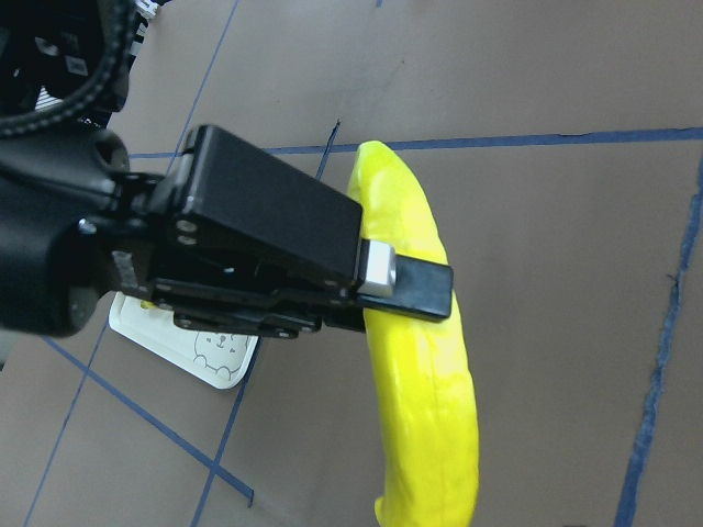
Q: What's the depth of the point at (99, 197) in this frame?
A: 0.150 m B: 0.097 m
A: A: 0.150 m
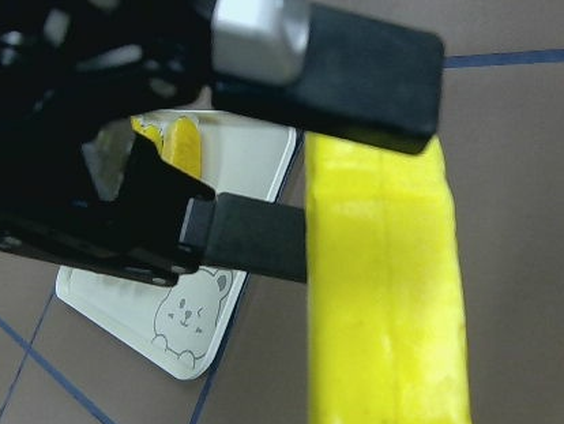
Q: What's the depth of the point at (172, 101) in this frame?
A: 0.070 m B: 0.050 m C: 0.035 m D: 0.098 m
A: D: 0.098 m
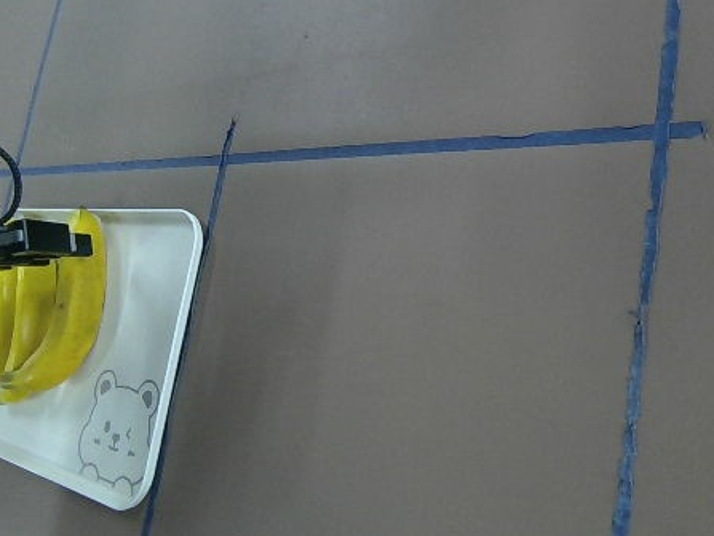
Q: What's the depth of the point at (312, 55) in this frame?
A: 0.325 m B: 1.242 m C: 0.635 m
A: C: 0.635 m
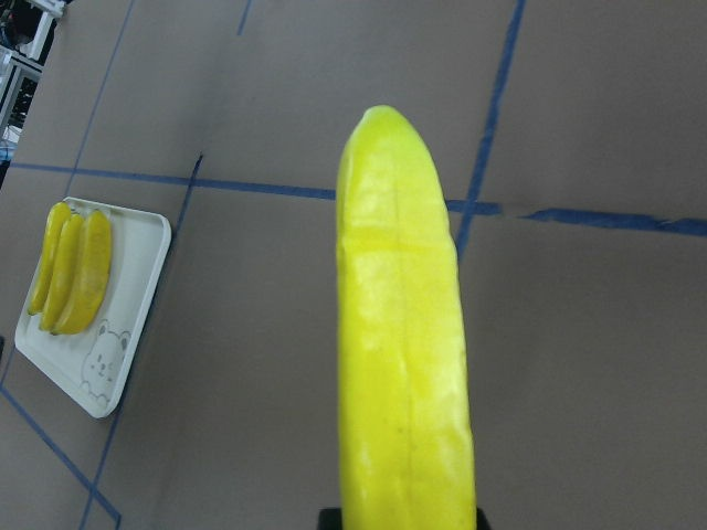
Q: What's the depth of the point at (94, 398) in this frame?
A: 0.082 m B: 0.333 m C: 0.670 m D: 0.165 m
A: C: 0.670 m
